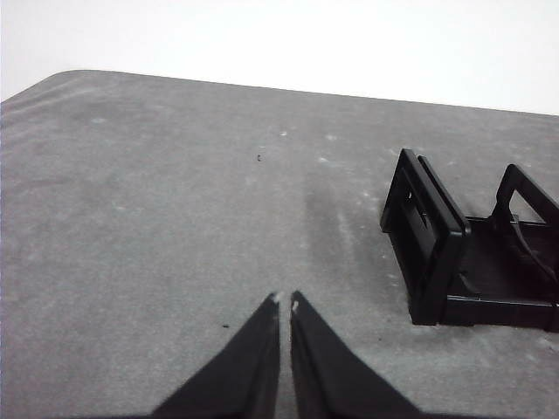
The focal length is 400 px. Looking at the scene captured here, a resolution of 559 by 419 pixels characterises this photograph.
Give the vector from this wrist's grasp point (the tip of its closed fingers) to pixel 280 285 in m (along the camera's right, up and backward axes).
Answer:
(-0.005, -0.027, -0.169)

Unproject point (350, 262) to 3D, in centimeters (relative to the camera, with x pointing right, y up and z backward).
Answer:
(5.3, -4.3, -32.3)

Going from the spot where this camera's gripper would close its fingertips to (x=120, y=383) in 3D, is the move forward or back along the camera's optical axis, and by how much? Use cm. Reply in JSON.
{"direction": "forward", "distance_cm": 9.4}

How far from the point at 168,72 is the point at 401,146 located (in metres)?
0.417

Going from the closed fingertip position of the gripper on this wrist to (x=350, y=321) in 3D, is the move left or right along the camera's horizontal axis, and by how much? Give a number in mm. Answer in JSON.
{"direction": "right", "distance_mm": 43}

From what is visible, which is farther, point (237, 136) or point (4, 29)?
point (4, 29)

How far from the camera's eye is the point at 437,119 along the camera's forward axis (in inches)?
25.46

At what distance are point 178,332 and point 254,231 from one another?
118mm

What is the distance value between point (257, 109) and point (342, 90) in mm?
180

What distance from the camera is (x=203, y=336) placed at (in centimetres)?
24.8

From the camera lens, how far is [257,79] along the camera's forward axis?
68.8cm

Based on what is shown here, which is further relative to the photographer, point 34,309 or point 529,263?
point 529,263

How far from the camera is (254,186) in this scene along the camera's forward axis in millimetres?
411

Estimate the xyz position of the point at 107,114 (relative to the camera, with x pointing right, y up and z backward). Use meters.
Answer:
(-0.237, 0.127, -0.531)

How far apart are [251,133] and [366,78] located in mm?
274

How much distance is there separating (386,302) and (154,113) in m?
0.417

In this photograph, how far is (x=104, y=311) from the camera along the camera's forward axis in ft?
0.845

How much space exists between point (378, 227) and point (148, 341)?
222mm

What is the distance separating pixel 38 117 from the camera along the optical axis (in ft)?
1.648

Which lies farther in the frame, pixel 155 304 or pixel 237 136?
pixel 237 136

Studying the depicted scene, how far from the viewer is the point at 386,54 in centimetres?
66.2

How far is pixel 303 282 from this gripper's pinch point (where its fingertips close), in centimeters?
17.7

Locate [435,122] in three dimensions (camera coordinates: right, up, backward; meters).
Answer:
(0.236, 0.138, -0.629)

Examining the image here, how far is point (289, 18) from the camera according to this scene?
635mm

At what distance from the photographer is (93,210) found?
1.143 ft

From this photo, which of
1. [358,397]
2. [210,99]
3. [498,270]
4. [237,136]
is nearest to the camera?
[358,397]

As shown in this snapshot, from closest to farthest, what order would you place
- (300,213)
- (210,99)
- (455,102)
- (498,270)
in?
(498,270) → (300,213) → (210,99) → (455,102)
